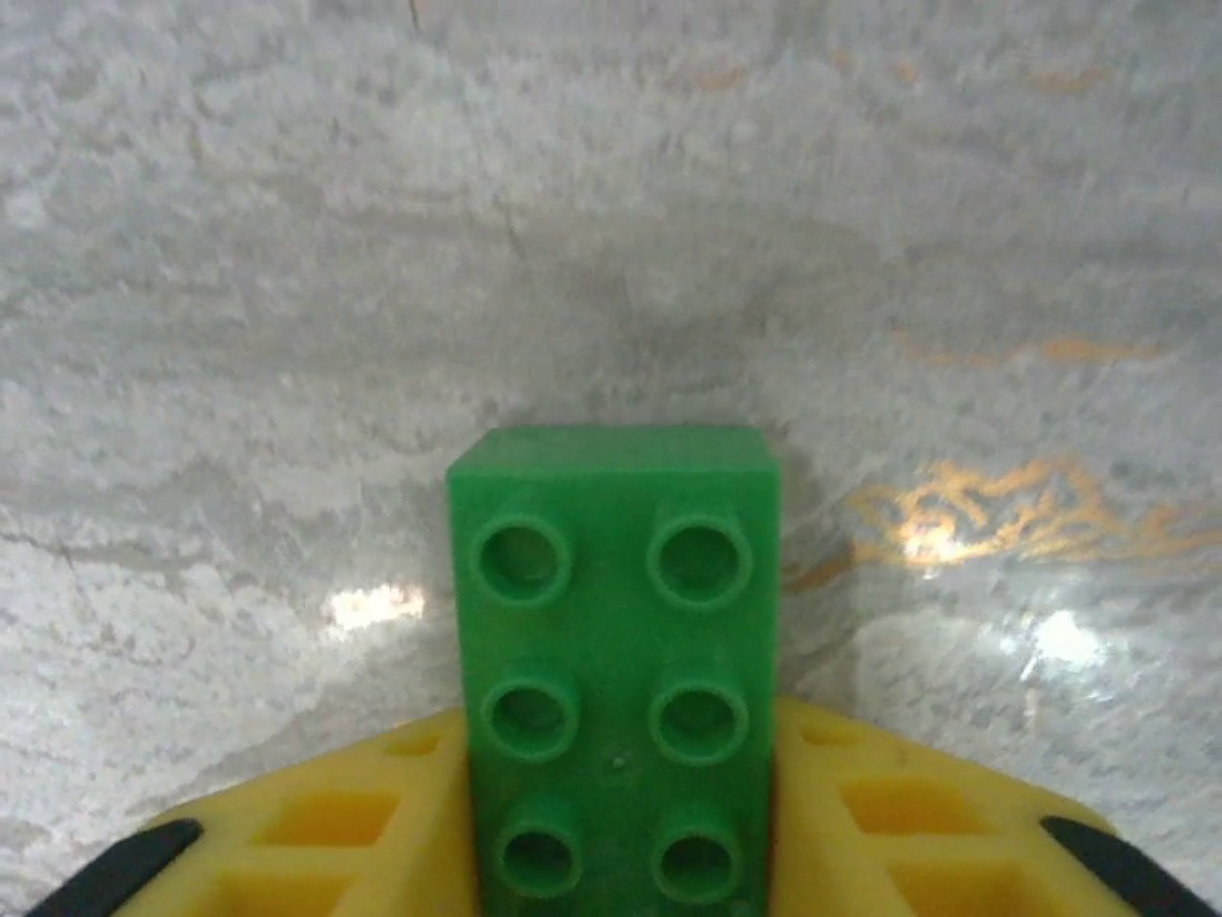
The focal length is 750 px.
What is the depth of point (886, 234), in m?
0.080
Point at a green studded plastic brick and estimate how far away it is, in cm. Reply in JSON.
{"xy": [617, 564], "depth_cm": 7.2}
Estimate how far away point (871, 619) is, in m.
0.091
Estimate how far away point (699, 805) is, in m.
0.077
